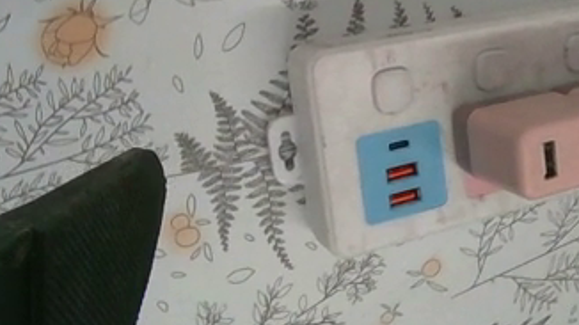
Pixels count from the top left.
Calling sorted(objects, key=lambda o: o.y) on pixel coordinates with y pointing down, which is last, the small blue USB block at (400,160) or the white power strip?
The small blue USB block

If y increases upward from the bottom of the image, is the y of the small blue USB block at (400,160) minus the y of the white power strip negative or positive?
Negative

